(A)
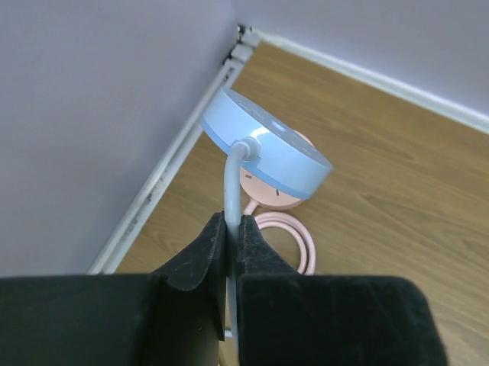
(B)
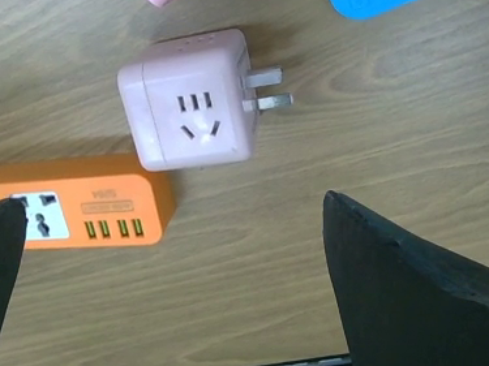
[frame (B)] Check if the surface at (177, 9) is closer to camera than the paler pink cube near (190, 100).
no
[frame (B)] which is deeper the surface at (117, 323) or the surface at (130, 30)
the surface at (117, 323)
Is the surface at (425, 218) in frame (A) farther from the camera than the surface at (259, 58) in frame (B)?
yes
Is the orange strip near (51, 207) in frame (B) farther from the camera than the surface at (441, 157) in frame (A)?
no
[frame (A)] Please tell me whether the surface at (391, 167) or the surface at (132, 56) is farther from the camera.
the surface at (391, 167)
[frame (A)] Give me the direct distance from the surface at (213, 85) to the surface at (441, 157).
12.7 in
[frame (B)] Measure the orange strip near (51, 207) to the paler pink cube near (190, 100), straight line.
5.1 in
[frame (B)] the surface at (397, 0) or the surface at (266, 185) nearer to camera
the surface at (397, 0)
